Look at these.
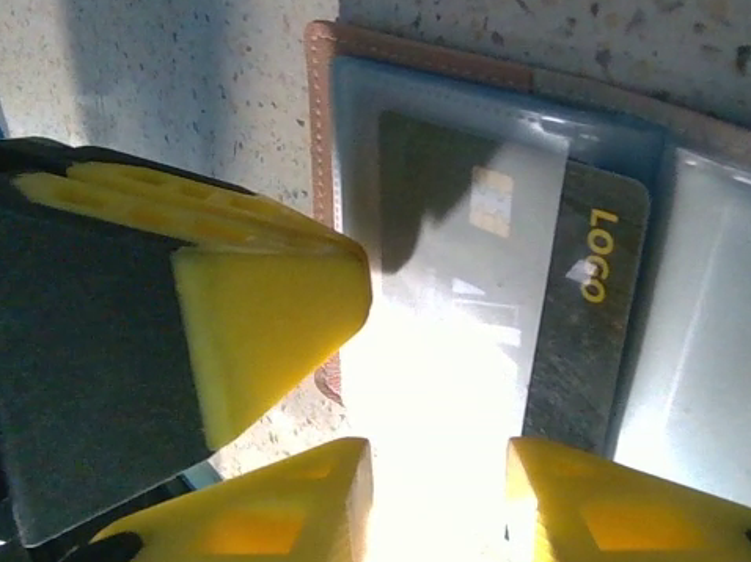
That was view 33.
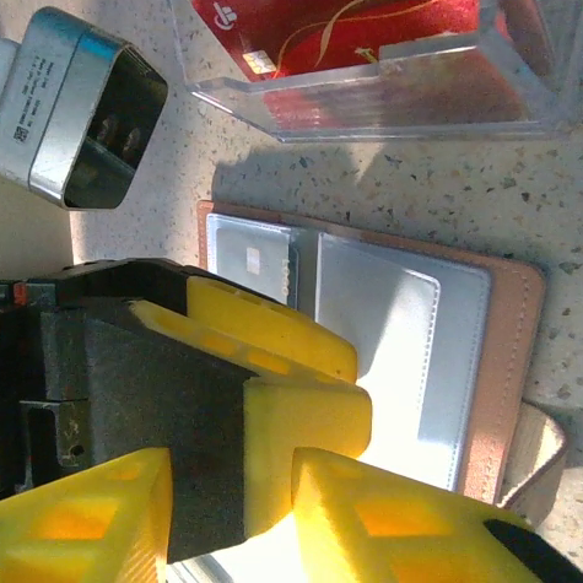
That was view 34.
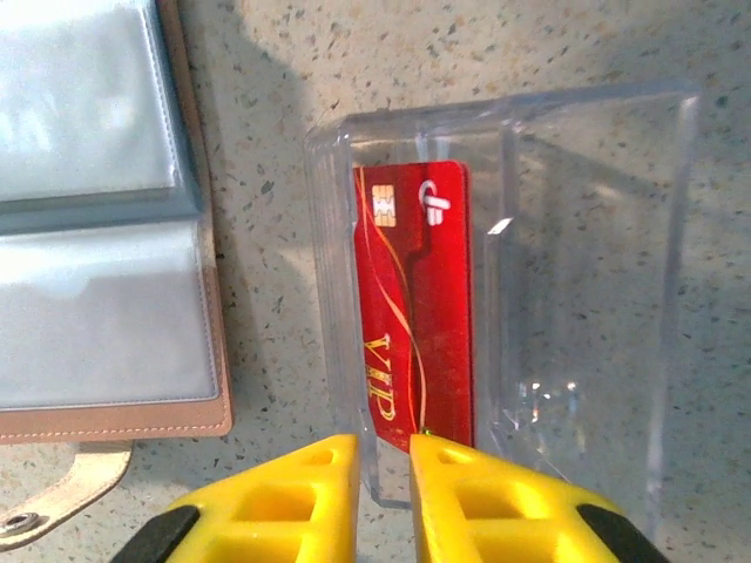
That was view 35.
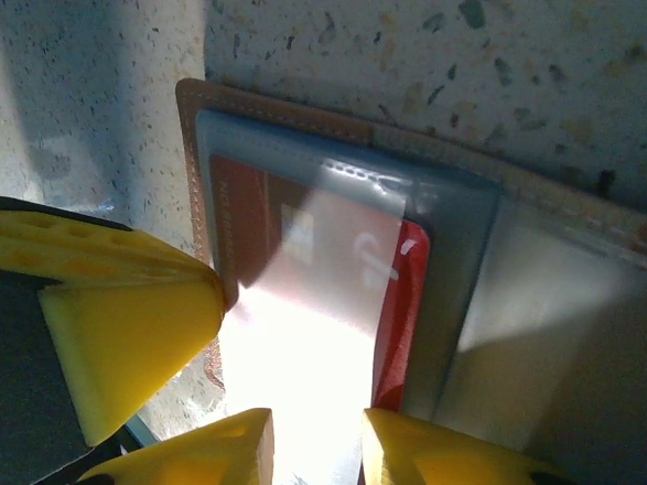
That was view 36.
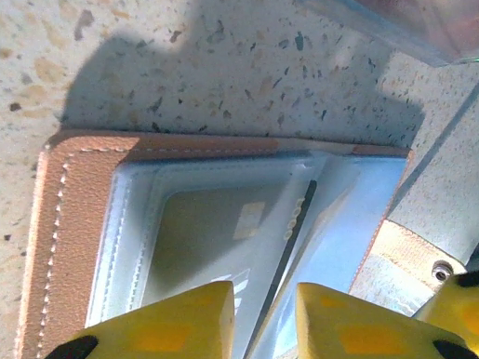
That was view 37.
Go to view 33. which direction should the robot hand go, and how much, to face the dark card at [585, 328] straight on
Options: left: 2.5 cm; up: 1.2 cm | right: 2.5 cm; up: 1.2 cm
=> right: 2.5 cm; up: 1.2 cm
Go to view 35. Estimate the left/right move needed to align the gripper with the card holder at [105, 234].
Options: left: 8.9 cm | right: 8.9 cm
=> left: 8.9 cm
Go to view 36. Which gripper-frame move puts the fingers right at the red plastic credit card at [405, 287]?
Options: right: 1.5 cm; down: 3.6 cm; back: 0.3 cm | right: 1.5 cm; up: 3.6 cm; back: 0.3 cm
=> right: 1.5 cm; up: 3.6 cm; back: 0.3 cm
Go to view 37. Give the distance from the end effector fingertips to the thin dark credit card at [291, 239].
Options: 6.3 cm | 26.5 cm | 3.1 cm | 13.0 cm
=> 3.1 cm
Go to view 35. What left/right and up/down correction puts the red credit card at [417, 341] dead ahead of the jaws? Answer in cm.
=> right: 0.9 cm; up: 0.8 cm
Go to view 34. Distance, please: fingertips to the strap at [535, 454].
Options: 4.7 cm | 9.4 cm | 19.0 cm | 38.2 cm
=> 9.4 cm
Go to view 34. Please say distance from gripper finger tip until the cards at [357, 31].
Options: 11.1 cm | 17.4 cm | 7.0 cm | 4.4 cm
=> 11.1 cm
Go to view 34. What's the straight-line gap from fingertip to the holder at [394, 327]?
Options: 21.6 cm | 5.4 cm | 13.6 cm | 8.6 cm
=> 8.6 cm
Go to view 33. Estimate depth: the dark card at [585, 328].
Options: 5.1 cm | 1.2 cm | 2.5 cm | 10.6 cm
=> 10.6 cm
